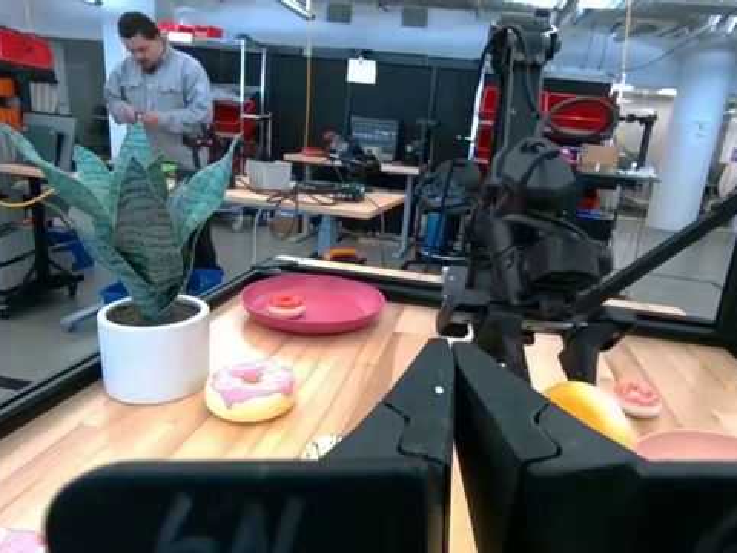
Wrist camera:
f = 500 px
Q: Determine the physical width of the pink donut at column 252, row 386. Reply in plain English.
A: That'd be about 7.6 centimeters.
